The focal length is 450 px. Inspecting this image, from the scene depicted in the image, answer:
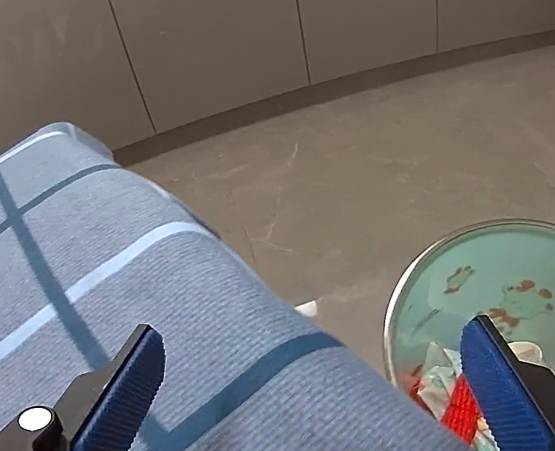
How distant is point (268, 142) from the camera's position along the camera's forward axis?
114.6cm

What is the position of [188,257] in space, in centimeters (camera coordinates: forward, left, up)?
(22.8, 4.6, -1.7)

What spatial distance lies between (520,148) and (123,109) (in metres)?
0.980

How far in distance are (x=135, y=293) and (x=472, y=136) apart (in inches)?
40.06

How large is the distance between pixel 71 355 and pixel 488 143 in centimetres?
104.4

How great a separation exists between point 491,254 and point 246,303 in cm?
23.6

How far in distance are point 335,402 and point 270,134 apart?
1055mm

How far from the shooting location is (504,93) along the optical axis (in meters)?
1.141

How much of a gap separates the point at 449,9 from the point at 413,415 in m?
1.246

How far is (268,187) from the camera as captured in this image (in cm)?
102.5

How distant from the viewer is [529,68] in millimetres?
1212

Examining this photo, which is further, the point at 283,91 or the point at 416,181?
the point at 283,91

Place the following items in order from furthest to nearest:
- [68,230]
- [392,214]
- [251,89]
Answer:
[251,89] → [392,214] → [68,230]

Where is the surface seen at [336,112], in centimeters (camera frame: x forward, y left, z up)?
(119.0, -15.9, 30.8)

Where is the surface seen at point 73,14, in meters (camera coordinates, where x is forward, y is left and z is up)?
(0.852, 0.464, 0.462)

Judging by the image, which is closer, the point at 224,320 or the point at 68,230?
the point at 224,320

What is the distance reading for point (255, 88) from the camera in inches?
44.32

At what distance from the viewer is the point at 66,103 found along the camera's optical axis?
987 mm

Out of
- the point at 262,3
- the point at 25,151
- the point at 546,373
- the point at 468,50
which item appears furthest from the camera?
the point at 468,50

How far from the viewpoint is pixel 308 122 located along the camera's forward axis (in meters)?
1.174

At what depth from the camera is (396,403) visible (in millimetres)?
160

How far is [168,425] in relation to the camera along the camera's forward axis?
16.3cm

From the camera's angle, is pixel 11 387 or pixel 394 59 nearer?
pixel 11 387
